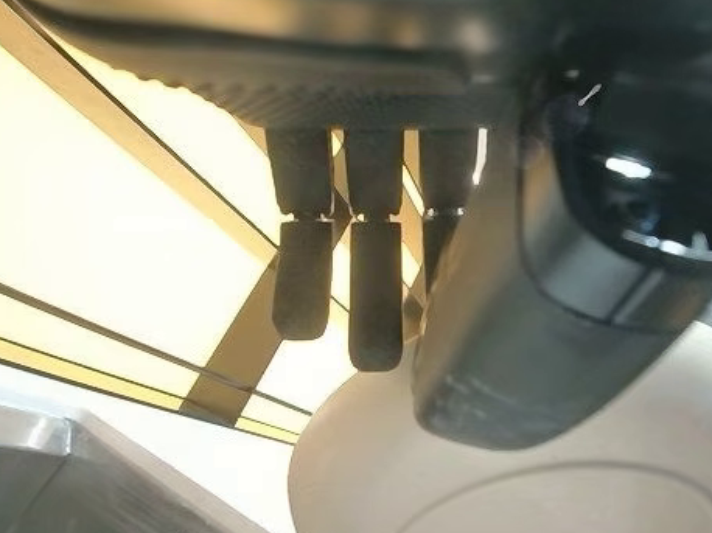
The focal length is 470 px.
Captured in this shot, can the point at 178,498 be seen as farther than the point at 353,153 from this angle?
Yes

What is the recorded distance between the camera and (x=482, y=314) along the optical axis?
0.242ft

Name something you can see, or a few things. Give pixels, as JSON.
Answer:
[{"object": "plate", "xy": [537, 526]}]

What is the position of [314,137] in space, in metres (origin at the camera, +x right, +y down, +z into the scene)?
(-0.010, -0.031, 0.118)

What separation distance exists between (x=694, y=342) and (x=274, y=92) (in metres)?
0.114

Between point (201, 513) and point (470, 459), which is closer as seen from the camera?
point (470, 459)

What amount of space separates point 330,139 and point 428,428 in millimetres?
72

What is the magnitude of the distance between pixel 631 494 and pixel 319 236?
114 mm

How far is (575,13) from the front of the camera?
4.6 cm

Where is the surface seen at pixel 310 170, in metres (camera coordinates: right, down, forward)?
(-0.012, -0.025, 0.128)

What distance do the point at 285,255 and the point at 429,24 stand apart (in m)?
0.095

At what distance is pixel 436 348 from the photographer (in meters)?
0.090

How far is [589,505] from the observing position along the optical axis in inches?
4.94

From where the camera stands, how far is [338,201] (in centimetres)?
14.0

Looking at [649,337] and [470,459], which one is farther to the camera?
[470,459]

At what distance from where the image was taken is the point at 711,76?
0.047m

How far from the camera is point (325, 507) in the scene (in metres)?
0.142

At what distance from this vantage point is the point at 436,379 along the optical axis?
92 mm
